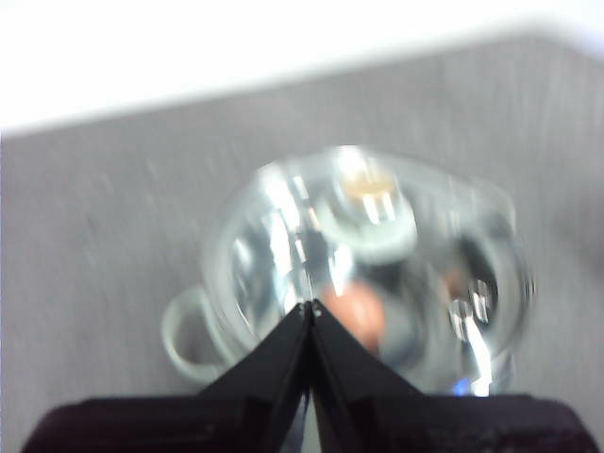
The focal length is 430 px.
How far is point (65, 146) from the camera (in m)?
0.650
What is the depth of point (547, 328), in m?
0.428
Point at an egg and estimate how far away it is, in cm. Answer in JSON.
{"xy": [357, 307], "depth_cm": 39.4}
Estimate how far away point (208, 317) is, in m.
0.299
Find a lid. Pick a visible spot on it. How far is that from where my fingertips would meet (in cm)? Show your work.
Where the fingertips would meet: at (308, 313), depth ≈ 13.3 cm
Lid: at (401, 244), depth ≈ 29.4 cm
Forward = object depth - fingertip depth = 29.4 - 13.3 = 16.1 cm
Right of the fingertips ≈ 6.4 cm
Down from the fingertips ≈ -1.5 cm
Straight-line distance = √(forward² + right² + down²) = √(16.1² + 6.4² + (-1.5)²) = 17.4 cm
